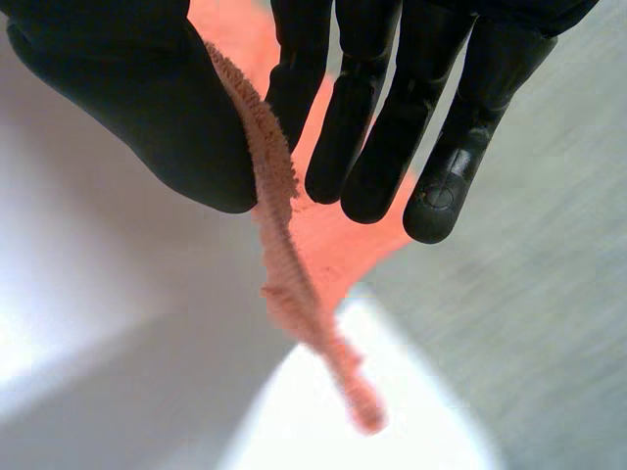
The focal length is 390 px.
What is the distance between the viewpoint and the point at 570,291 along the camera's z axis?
0.54 meters

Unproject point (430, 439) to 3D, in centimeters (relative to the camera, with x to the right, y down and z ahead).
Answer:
(15.8, 27.3, 50.3)

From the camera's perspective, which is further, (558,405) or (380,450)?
(558,405)

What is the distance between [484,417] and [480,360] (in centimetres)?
9.5

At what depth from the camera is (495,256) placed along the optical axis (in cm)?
57.1

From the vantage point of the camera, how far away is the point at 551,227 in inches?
21.18

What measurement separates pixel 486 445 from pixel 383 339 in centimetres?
24.3

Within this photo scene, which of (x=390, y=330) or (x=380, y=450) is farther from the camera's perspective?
(x=390, y=330)

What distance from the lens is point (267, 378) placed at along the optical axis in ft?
1.22

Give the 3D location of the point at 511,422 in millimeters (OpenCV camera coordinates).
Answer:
(313, 296, 594)

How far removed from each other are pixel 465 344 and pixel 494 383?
0.07 meters

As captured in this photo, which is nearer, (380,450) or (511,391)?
(380,450)

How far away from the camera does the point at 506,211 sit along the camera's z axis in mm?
557

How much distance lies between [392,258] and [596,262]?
27.8 cm

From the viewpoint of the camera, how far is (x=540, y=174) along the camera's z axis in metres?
0.53

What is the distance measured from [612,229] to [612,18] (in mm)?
268

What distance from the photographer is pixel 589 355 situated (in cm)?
54.1

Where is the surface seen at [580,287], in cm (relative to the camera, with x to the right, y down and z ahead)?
(37.8, 7.8, 53.4)

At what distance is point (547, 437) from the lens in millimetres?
578

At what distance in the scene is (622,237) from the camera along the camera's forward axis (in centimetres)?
50.6

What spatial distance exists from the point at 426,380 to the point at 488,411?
0.354 feet
